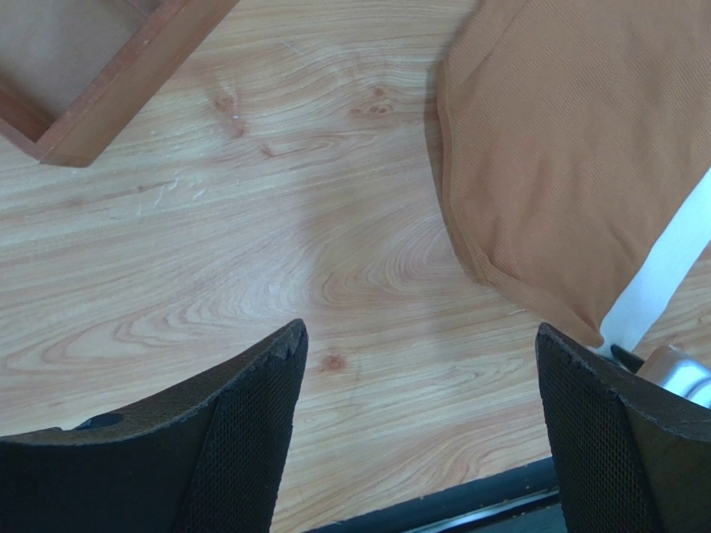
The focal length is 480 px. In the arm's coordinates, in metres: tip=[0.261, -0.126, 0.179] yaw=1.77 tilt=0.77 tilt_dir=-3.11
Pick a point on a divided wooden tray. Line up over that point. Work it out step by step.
Divided wooden tray: pixel (58, 64)
Going straight down, the gripper lands at: (378, 269)
Error right in the image: about -0.179 m
Error up in the image: about 0.117 m
Image right, in the arm's axes = (cos(yaw), sin(yaw)) = (cos(1.77), sin(1.77)) = (-0.198, 0.980)
Image up, in the arm's axes = (-sin(yaw), cos(yaw)) = (-0.980, -0.198)
Move = error right * image right + error up * image up = -0.179 * (-0.198, 0.980) + 0.117 * (-0.980, -0.198) = (-0.079, -0.199) m
Target = tip + move = (0.261, -0.126) + (-0.079, -0.199) = (0.182, -0.325) m
Length of the move = sqrt((-0.079)^2 + (-0.199)^2) = 0.214 m
Already lined up (within 0.02 m)? 0.214 >= 0.02, so no
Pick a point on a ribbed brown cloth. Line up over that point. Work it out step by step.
Ribbed brown cloth: pixel (602, 91)
Going straight down, the gripper lands at: (378, 269)
Error right in the image: about 0.150 m
Error up in the image: about 0.122 m
Image right, in the arm's axes = (cos(yaw), sin(yaw)) = (cos(1.77), sin(1.77)) = (-0.198, 0.980)
Image up, in the arm's axes = (-sin(yaw), cos(yaw)) = (-0.980, -0.198)
Move = error right * image right + error up * image up = 0.150 * (-0.198, 0.980) + 0.122 * (-0.980, -0.198) = (-0.149, 0.123) m
Target = tip + move = (0.261, -0.126) + (-0.149, 0.123) = (0.112, -0.003) m
Length of the move = sqrt((-0.149)^2 + 0.123^2) = 0.193 m
Already lined up (within 0.02 m)? 0.193 >= 0.02, so no
